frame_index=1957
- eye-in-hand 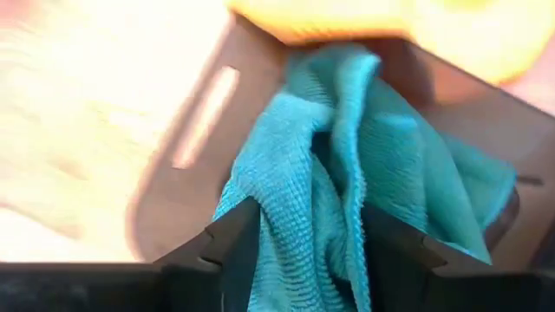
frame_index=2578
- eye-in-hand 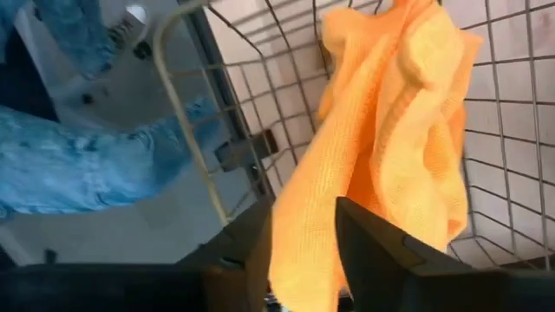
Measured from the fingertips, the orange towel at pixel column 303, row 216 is 3.8 cm away.
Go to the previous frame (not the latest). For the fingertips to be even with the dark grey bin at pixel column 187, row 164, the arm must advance 9.7 cm.
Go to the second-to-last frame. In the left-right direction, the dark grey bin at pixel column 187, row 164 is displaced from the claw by 7.8 cm left.
